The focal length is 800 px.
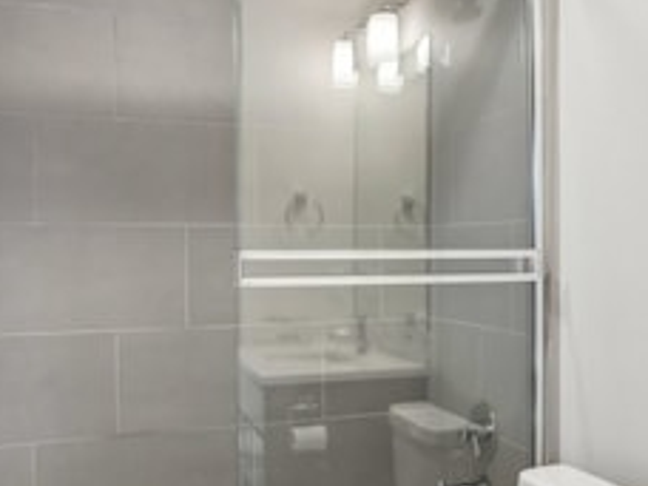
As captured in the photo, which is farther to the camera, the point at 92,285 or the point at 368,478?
the point at 92,285

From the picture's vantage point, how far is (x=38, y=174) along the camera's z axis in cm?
256

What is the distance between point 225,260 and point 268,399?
0.77m

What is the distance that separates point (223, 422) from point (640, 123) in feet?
5.35

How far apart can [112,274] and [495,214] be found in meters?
1.23

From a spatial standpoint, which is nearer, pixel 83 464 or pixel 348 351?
pixel 348 351

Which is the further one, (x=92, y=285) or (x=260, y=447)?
(x=92, y=285)

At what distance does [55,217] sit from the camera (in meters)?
2.57

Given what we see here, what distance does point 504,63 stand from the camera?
2.18 m

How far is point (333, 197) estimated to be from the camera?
78.7 inches

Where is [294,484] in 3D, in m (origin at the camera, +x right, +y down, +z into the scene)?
(-0.06, 0.59, 1.99)

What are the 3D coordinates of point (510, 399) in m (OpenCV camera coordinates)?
(0.53, 0.43, 2.17)

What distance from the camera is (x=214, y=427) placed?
2680mm

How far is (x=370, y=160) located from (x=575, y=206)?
568 mm

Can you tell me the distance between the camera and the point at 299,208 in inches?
77.6

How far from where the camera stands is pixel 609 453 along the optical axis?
6.33 ft

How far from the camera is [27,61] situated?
2.55m

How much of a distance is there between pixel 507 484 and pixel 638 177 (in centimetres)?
92

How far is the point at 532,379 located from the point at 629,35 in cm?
96

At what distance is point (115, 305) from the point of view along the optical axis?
2614mm

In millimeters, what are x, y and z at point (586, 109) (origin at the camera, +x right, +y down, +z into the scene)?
(698, -352, 2015)
